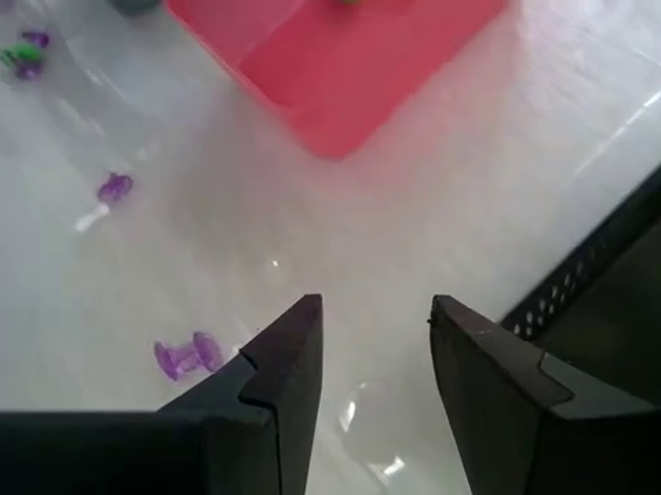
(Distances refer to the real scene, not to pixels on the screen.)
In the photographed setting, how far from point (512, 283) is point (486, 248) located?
0.02m

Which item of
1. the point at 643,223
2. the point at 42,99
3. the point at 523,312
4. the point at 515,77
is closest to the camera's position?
the point at 523,312

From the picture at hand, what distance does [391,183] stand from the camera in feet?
0.81

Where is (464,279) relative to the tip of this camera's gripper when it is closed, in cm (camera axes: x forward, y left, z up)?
(11.1, -5.2, 0.2)

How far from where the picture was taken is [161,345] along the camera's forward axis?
0.25 m

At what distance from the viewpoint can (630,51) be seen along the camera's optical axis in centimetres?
23.2

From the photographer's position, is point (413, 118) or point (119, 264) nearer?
point (413, 118)

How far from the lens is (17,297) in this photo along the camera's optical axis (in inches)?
11.37

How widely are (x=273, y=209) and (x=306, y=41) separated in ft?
0.38

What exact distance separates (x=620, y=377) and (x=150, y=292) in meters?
0.24

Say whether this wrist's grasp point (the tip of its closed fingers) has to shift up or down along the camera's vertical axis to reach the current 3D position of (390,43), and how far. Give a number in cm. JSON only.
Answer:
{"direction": "up", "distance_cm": 10.9}

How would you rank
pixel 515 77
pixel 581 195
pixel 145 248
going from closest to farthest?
pixel 581 195 < pixel 515 77 < pixel 145 248

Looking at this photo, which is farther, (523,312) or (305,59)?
(305,59)

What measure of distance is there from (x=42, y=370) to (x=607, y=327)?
11.97 inches

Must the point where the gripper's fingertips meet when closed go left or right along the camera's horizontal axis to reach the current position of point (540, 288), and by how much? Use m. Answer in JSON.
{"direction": "right", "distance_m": 0.062}

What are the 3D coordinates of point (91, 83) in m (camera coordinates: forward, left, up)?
(0.331, 0.175, 0.121)

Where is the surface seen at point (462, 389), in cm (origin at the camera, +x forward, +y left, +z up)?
(8.7, -2.6, -2.8)

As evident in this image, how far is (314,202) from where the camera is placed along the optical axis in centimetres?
25.4

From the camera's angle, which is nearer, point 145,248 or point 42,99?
point 145,248

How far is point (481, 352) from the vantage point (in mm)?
77

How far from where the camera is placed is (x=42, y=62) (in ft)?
1.16

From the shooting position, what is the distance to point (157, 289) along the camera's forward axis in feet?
0.87

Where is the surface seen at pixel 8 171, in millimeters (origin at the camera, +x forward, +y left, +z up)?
(325, 230, 55)

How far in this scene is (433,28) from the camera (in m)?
0.22

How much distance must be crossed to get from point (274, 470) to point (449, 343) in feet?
0.15

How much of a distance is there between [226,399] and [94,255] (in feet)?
0.85

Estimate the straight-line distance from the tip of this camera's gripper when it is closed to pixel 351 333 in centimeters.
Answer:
12.0
